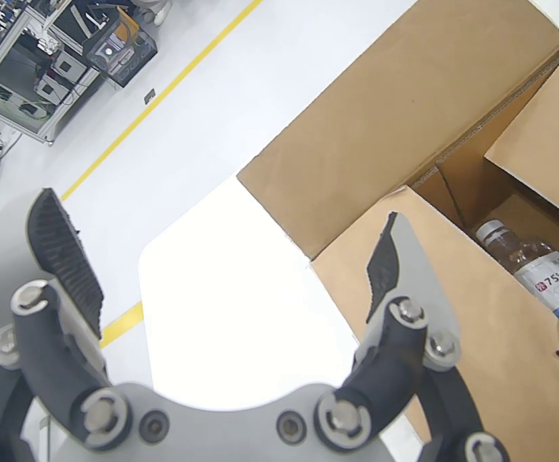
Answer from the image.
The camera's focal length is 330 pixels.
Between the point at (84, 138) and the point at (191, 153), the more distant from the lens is the point at (84, 138).
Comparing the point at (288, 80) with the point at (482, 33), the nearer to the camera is the point at (482, 33).
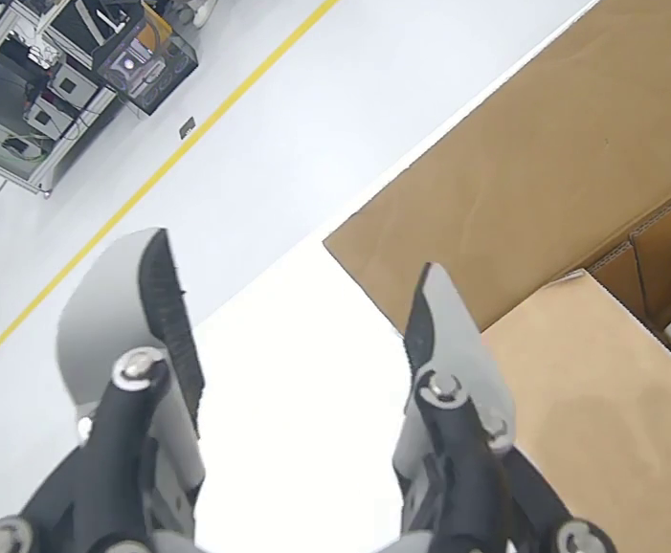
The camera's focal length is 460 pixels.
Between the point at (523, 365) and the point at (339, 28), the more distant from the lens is the point at (339, 28).
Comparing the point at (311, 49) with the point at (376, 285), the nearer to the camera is the point at (376, 285).
